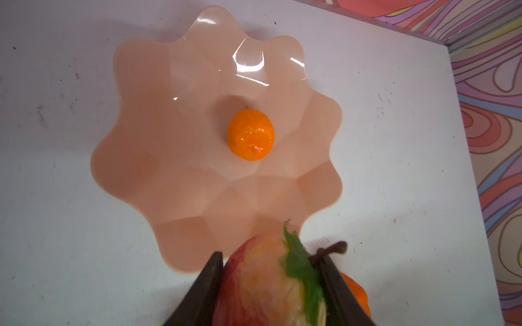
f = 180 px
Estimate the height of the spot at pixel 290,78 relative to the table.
1.8 inches.
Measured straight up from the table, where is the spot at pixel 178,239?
2.2 inches.
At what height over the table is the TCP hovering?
5.8 inches.
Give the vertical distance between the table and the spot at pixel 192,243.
2.2 inches.
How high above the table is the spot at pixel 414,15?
0.6 inches.
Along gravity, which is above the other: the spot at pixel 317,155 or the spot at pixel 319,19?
The spot at pixel 317,155.
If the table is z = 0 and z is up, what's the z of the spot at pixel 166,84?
1.6 inches.
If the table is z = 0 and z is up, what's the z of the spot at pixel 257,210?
1.0 inches.
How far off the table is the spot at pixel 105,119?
0.0 inches.
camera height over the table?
9.5 inches.
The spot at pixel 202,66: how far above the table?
1.5 inches.
